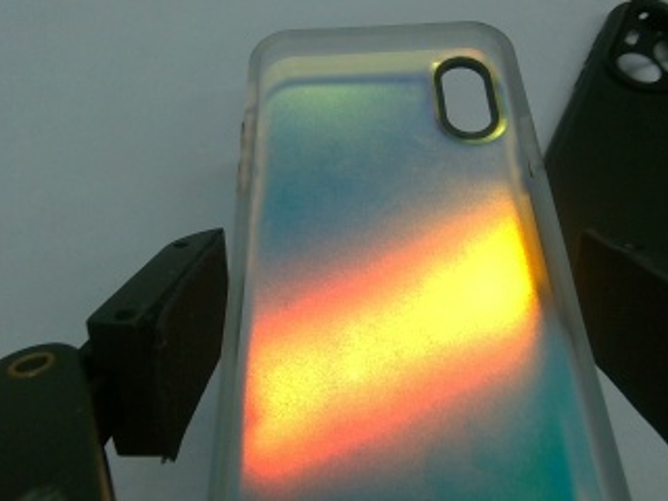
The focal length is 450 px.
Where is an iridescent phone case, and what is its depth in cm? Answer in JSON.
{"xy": [410, 387], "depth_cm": 7.8}
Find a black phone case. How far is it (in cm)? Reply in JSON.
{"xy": [660, 153], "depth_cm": 16.2}
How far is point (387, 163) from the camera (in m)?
0.098
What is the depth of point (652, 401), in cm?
7.8
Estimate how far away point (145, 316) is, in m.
0.066
